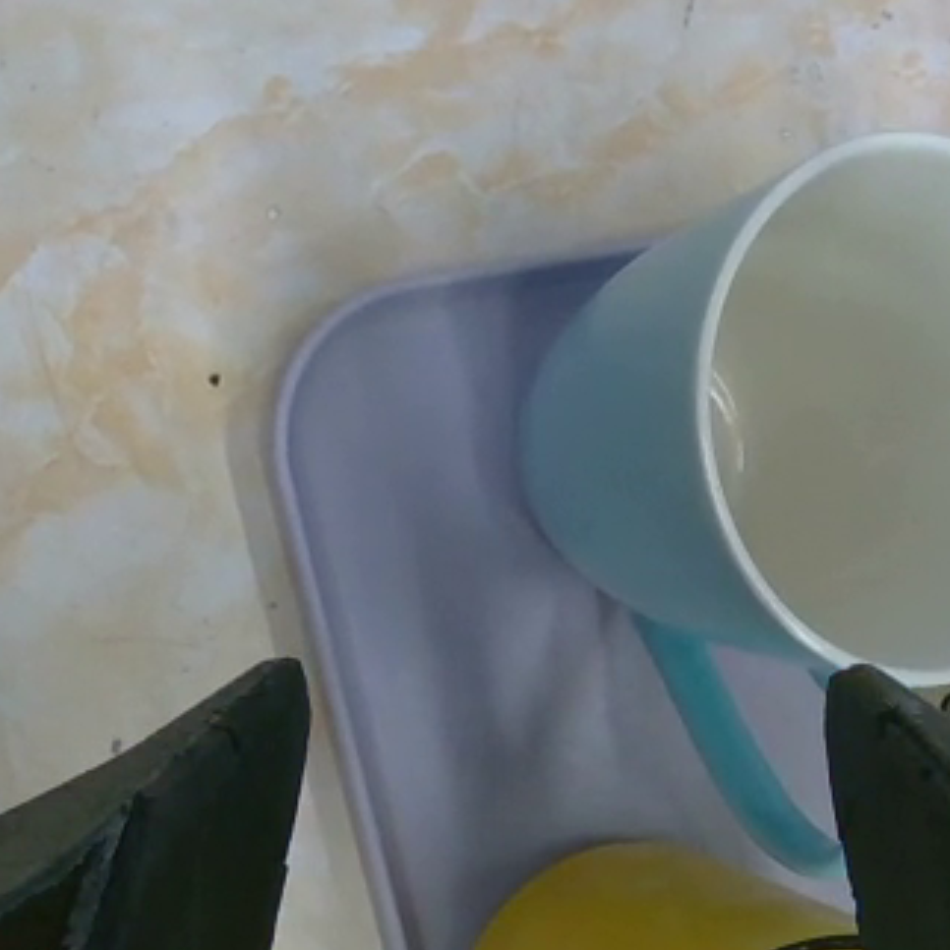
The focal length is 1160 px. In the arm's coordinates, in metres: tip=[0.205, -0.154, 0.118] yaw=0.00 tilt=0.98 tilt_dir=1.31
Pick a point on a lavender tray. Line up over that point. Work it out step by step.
Lavender tray: pixel (508, 736)
Where the gripper would land: (400, 666)
Gap right in the image ≈ 0.025 m
Gap up in the image ≈ -0.016 m
Image right, in the arm's axes = (cos(yaw), sin(yaw)) = (cos(0.00), sin(0.00)) = (1.000, 0.000)
Image up, in the arm's axes = (-sin(yaw), cos(yaw)) = (0.000, 1.000)
Move = gap right × image right + gap up × image up = 0.025 × (1.000, 0.000) + (-0.016) × (0.000, 1.000) = (0.025, -0.016) m
New position = tip + move = (0.205, -0.154) + (0.025, -0.016) = (0.230, -0.170) m
Length of the move = √(0.025² + (-0.016)²) = 0.030 m
Lined up already (within 0.02 m)? 0.030 ≥ 0.02, so no
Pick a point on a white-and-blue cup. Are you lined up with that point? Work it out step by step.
White-and-blue cup: pixel (824, 435)
Where the gripper would land: (400, 666)
Gap right in the image ≈ 0.081 m
Gap up in the image ≈ 0.048 m
Image right, in the arm's axes = (cos(yaw), sin(yaw)) = (cos(0.00), sin(0.00)) = (1.000, 0.000)
Image up, in the arm's axes = (-sin(yaw), cos(yaw)) = (0.000, 1.000)
Move = gap right × image right + gap up × image up = 0.081 × (1.000, 0.000) + 0.048 × (0.000, 1.000) = (0.081, 0.048) m
New position = tip + move = (0.205, -0.154) + (0.081, 0.048) = (0.286, -0.106) m
Length of the move = √(0.081² + 0.048²) = 0.094 m
Lined up (within 0.02 m)? 0.094 ≥ 0.02, so no
